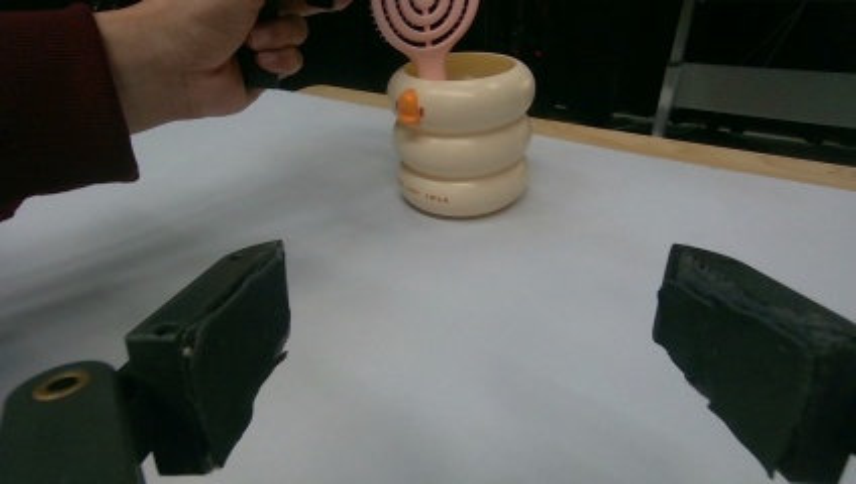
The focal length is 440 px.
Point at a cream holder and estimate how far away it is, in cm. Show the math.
Location: (461, 134)
Endpoints: (394, 135), (529, 135)
Size in pixels = 529 - 394 = 135 px
Actual size ≈ 9.5 cm
Distance = focal length · actual size / size in pixels = 440 · 9.5 / 135 = 31.0 cm
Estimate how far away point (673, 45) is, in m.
1.44
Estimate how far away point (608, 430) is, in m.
0.18
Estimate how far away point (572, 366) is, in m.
0.21
